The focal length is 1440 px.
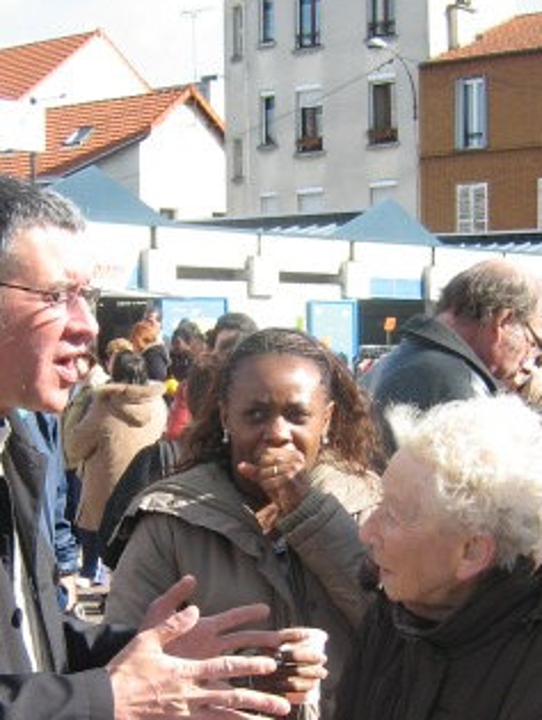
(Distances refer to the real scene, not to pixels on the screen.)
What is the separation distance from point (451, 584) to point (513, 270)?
8.27 feet

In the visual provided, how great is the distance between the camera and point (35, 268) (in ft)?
7.25

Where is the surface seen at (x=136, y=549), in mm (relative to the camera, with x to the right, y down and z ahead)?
(-291, 409, 3088)

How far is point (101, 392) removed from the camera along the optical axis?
8587mm

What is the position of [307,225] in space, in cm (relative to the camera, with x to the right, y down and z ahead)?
(75, -277, 3014)

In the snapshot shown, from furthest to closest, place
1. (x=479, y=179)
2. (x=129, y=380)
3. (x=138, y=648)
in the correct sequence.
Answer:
(x=479, y=179), (x=129, y=380), (x=138, y=648)

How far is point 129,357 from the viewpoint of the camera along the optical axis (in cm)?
884

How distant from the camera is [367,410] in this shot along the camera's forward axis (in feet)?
11.1

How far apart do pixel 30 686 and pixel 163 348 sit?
9630 mm

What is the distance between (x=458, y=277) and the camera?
4.82 m

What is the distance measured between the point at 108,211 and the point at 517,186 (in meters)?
28.3

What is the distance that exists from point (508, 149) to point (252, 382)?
143 feet

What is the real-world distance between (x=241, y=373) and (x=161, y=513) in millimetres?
375

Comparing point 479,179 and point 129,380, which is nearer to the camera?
point 129,380

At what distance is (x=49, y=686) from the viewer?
191 cm

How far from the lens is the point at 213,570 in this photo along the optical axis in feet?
9.92

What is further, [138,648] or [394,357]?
[394,357]

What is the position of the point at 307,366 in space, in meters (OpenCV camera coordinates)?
(0.08, 0.02, 3.25)

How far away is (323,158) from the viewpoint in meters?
48.1

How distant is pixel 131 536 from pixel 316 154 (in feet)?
150

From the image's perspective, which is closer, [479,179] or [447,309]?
[447,309]

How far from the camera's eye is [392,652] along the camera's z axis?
7.77 ft

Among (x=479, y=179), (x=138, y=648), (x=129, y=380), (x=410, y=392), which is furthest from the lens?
(x=479, y=179)
